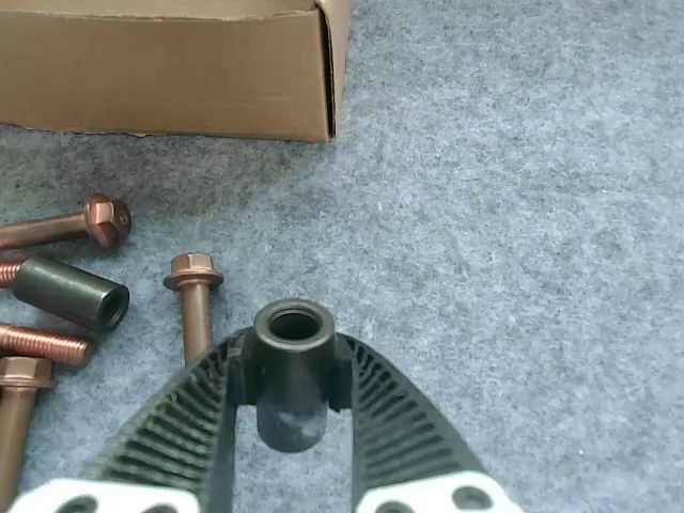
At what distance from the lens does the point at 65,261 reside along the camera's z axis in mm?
185

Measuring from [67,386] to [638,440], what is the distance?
18.8 centimetres

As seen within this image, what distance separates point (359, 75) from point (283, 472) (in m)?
0.161

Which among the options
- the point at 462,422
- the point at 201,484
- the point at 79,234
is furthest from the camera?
the point at 79,234

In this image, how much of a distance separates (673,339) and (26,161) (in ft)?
0.839

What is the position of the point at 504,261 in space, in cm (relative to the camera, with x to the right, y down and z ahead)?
(6.2, 0.4, 17.7)

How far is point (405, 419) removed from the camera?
0.301ft

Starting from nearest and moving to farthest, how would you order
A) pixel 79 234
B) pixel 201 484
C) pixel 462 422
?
1. pixel 201 484
2. pixel 462 422
3. pixel 79 234

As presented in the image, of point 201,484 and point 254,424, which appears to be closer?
point 201,484

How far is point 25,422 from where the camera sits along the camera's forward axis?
15.4 centimetres

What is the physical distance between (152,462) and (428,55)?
0.196 metres

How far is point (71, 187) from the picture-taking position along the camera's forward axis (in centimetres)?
19.8

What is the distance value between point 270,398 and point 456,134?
0.443 ft

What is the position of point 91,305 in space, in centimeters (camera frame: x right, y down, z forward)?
(-8.0, 1.8, 16.1)

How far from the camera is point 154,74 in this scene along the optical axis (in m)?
0.166

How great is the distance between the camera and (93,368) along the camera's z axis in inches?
6.63

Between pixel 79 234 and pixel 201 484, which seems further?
pixel 79 234

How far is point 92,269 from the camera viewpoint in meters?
0.183

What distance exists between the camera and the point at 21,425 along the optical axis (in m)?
0.153

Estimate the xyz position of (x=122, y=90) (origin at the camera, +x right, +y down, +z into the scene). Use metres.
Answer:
(-0.076, -0.058, 0.175)

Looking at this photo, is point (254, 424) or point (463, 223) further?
point (463, 223)

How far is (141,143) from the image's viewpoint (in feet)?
0.669

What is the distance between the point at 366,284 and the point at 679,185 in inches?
4.99
